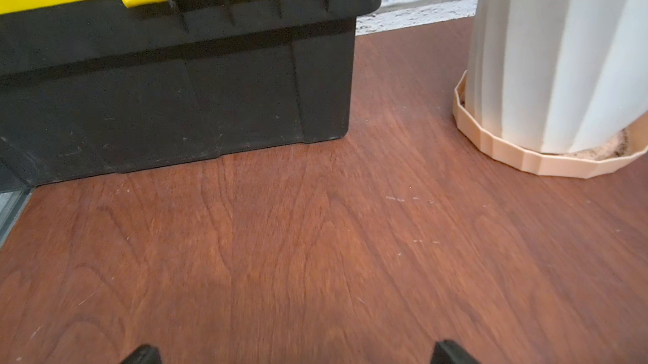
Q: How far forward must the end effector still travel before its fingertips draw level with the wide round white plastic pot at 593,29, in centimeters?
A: 10.3 cm
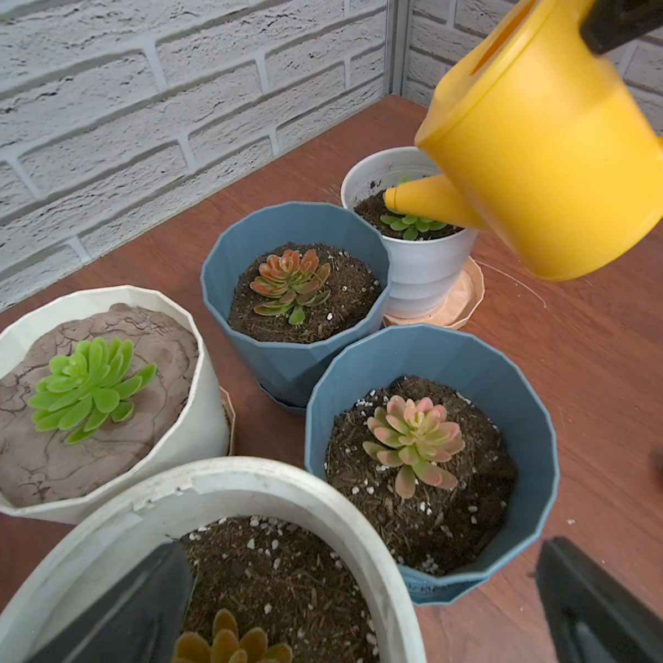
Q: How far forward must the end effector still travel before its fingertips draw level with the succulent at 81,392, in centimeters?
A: 11.7 cm
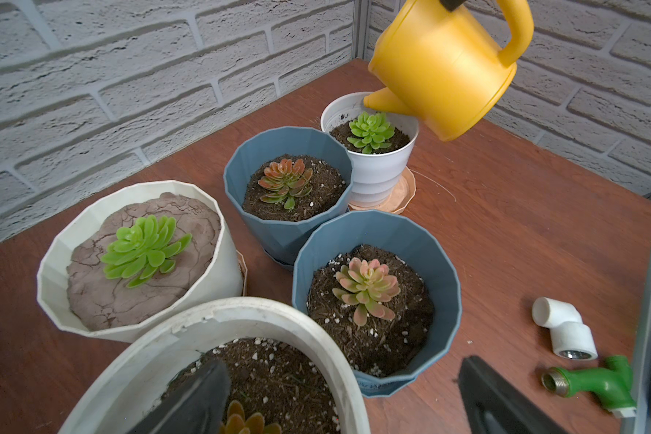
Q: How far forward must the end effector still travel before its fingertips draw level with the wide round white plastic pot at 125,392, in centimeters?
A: 3.1 cm
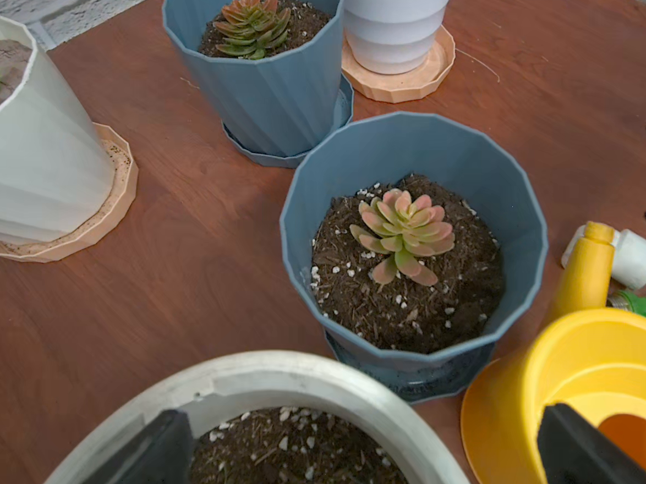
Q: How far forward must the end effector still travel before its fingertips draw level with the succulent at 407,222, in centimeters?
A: 15.7 cm
